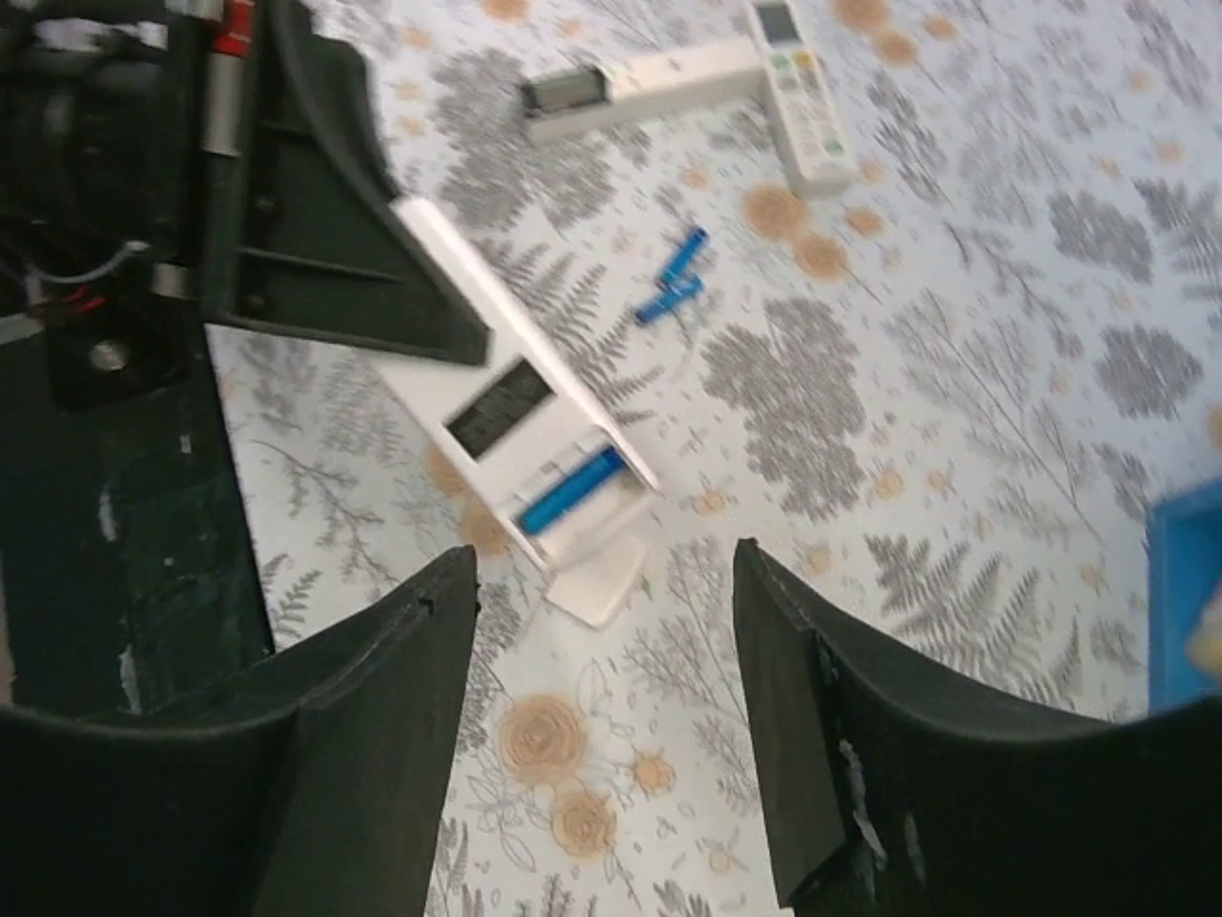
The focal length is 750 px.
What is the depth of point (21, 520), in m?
0.383
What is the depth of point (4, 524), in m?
0.382
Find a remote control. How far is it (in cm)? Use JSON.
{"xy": [501, 405], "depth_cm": 25.1}
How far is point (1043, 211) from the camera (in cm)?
45.4
